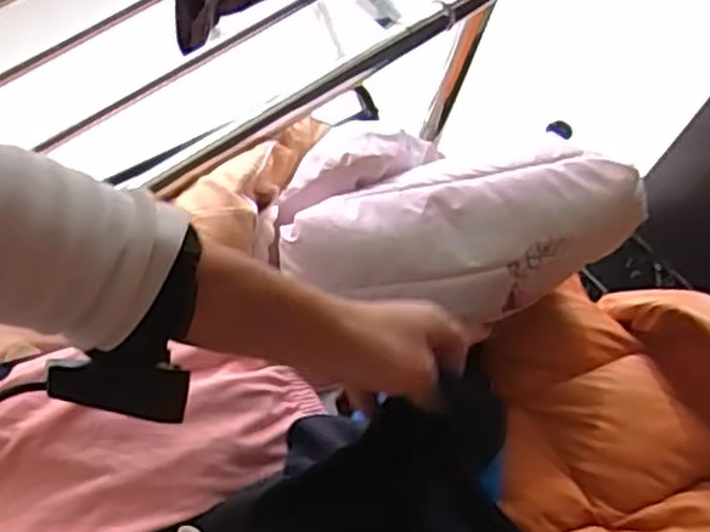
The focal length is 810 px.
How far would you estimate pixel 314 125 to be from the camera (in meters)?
1.03

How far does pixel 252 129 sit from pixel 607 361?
0.48m

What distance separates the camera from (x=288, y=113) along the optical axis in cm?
92.0

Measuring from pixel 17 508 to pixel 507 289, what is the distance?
53.4 cm

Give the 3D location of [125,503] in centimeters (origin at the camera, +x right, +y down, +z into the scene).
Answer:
(-18.5, 19.3, 62.3)

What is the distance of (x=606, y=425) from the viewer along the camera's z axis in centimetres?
94.1

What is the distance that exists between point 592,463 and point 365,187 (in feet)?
1.27

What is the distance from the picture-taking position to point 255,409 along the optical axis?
2.278 ft

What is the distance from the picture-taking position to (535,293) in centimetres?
91.8

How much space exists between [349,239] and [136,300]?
1.553ft

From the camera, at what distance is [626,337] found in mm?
1012

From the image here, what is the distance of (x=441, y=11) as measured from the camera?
1034 millimetres

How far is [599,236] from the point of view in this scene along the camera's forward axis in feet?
2.94

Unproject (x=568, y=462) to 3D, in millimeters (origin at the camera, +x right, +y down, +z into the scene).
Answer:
(224, 216, 924)

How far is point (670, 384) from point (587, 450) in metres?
0.17

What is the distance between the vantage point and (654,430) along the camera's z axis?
3.065 ft

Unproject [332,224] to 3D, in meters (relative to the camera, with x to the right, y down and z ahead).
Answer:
(-0.026, -0.039, 0.805)
